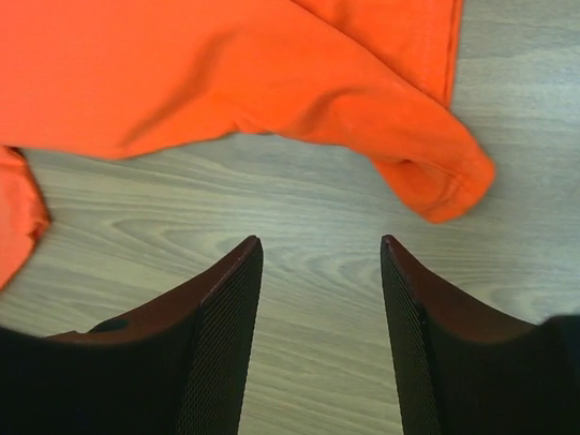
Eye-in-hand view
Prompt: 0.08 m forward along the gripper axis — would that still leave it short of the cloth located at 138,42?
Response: yes

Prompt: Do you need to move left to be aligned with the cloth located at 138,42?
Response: yes

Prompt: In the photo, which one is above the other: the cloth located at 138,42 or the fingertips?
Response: the cloth located at 138,42

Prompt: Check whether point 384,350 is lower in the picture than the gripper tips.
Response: yes

